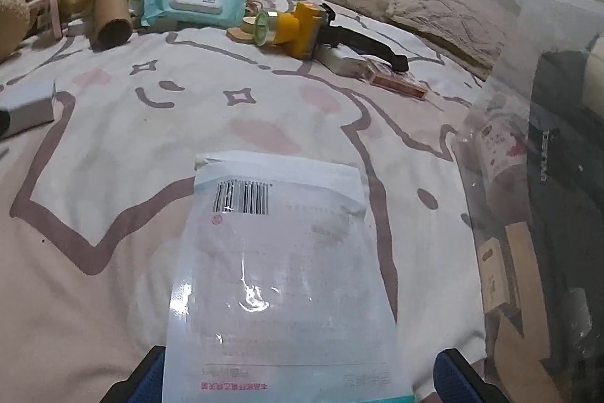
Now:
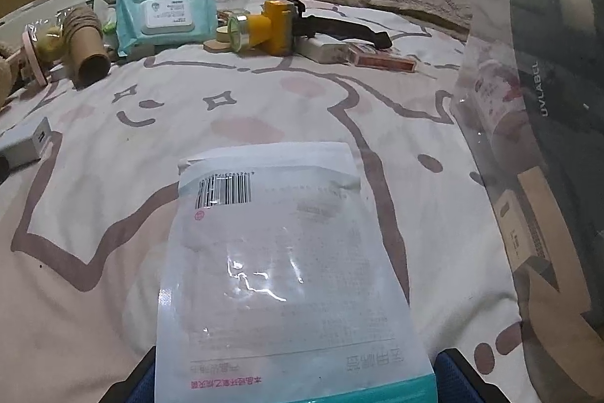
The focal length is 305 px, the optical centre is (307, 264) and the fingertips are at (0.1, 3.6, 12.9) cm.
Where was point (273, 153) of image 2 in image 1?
[292, 168]
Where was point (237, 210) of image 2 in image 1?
[255, 221]
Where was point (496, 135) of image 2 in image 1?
[494, 184]
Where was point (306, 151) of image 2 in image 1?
[322, 172]
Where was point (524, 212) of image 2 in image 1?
[505, 261]
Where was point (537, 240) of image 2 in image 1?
[512, 289]
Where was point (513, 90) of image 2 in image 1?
[518, 146]
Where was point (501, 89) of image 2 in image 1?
[507, 142]
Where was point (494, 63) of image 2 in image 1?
[506, 113]
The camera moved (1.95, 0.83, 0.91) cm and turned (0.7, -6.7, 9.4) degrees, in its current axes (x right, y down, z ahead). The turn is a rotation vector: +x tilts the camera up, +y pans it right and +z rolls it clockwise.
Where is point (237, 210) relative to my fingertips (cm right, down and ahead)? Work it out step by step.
Match in image 1: (255, 221)
Lens distortion: small
With the camera's turn undone = (255, 221) rotated by (-0.7, 6.7, -9.4) degrees = (285, 231)
Disparity in x = 285 - 237 = 48 px
Pixels from centre = 285 - 307 = -22 px
Depth = (focal length × move right - pixels from centre × move ahead) / disparity = (305 × 1.95 - (-22) × 0.91) / 48 = (594.75 - (-20.02)) / 48 = 614.77 / 48 = 12.8 cm
Right of the camera = (x - centre x) × depth / focal length = (237 - 307) × 12.8 / 305 = -2.9 cm
Down from the camera = (y - centre y) × depth / focal length = (210 - 264) × 12.8 / 305 = -2.3 cm
From the fingertips = (right, down, depth) - fingertips = (-2.9, -2.3, 12.8) - (0.1, 3.6, 12.9) = (-3.0, -5.9, -0.1) cm
If I closed now, would that point be between the fingertips? no
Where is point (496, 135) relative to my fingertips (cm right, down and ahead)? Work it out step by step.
Match in image 1: (494, 184)
Lens distortion: too large to triangulate
Estimated depth ≈ 17.4 cm
Right of the camera ≈ 13.6 cm
Down from the camera ≈ -9.3 cm
From the fingertips = (right, down, depth) - fingertips = (13.6, -9.3, 17.4) - (0.1, 3.6, 12.9) = (13.5, -12.9, 4.5) cm
If I closed now, would that point be between the fingertips? no
